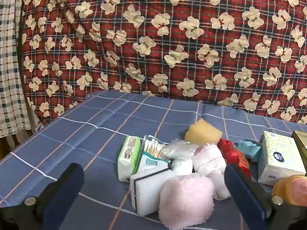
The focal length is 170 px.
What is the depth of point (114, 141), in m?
0.36
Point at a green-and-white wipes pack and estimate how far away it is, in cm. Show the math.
Location: (128, 156)
Endpoints: (117, 157), (137, 160)
Apparent span = √((137 − 117)² + (160 − 157)²) = 20 px
Actual span ≈ 2.9 cm
Depth = focal length × actual span / apparent span = 170 × 2.9 / 20 = 24.6 cm
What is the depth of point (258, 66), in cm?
46.8
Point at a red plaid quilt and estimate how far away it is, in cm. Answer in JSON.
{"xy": [186, 18], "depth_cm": 45.5}
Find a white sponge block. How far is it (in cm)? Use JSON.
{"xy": [144, 188], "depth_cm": 19.4}
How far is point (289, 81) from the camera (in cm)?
46.3
